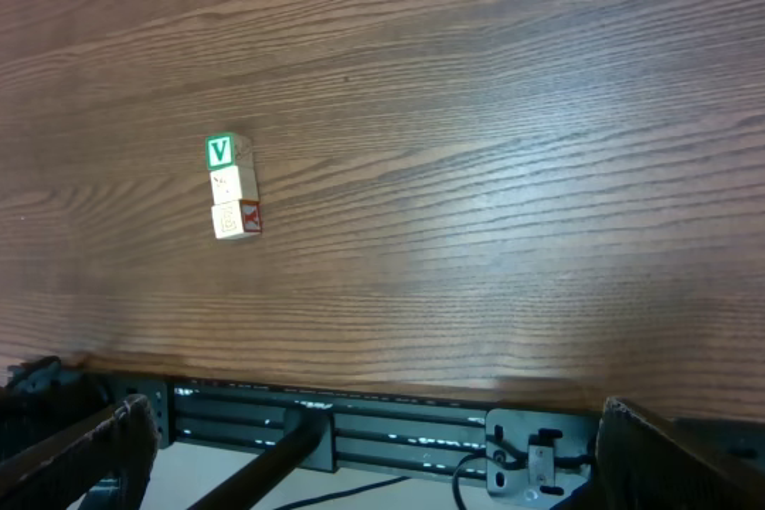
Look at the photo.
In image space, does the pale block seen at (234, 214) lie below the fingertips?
no
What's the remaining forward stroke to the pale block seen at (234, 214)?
312 mm
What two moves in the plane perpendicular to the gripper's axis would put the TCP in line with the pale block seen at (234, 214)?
126 mm left, then 67 mm down
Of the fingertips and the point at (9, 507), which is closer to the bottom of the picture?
the point at (9, 507)
